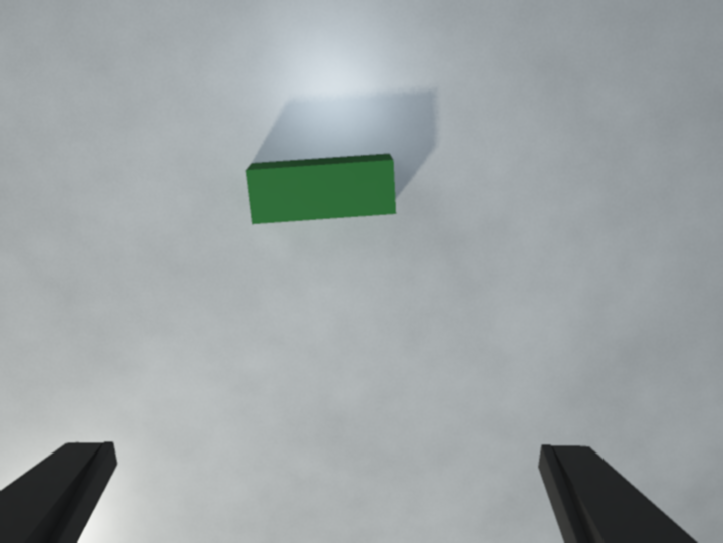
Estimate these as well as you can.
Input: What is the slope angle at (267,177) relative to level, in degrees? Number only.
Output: 0
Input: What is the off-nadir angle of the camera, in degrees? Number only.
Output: 18
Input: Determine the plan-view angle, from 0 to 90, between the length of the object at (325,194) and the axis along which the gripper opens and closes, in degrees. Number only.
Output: 4
